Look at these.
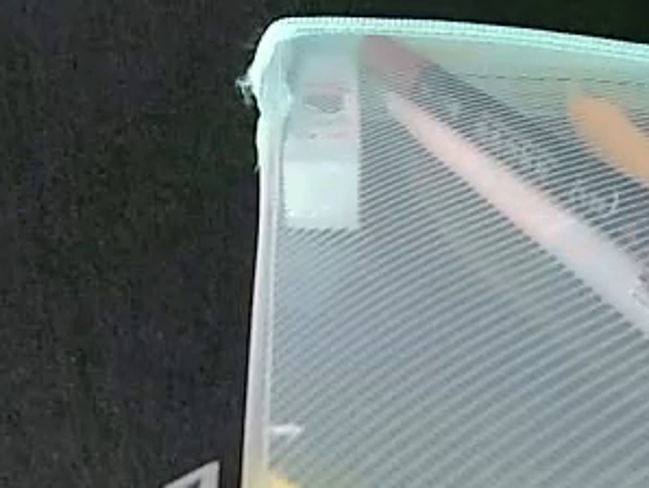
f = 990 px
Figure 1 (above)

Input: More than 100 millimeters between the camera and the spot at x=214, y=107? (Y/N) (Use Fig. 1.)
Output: Y.
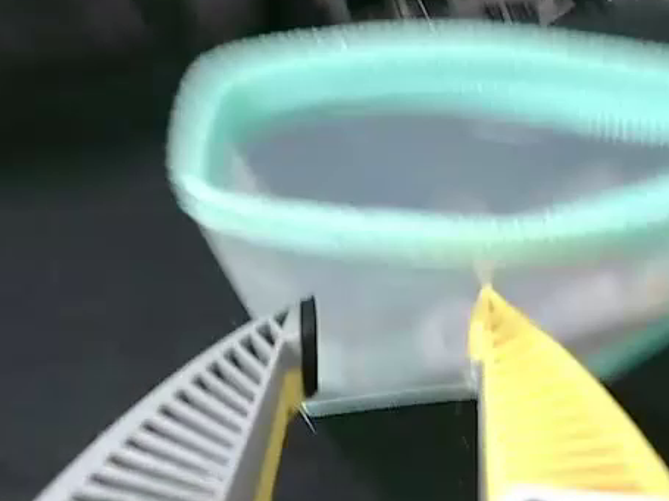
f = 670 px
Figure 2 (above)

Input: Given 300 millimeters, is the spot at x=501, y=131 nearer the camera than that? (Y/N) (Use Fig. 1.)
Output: Y.
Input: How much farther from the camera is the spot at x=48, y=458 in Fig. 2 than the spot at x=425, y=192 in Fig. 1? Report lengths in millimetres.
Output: 78
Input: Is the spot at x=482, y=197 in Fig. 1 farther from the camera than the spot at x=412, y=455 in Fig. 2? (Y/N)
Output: N.
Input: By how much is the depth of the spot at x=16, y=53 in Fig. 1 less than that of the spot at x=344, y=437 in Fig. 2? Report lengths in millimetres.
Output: 50
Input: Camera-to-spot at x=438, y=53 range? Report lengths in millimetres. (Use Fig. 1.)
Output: 239
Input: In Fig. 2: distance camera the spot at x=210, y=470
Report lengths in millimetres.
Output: 86
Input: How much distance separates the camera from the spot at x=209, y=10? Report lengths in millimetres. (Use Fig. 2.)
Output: 594
